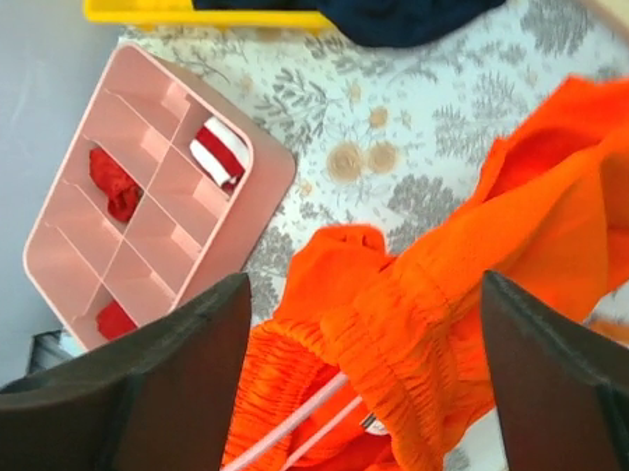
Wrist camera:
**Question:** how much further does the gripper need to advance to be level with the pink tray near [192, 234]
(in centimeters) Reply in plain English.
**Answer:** The approach depth from the fingertips to the pink tray near [192, 234] is about 25.3 cm.

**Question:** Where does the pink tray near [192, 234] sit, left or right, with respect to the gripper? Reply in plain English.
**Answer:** Aligning the TCP with the pink tray near [192, 234] requires a shift to the left.

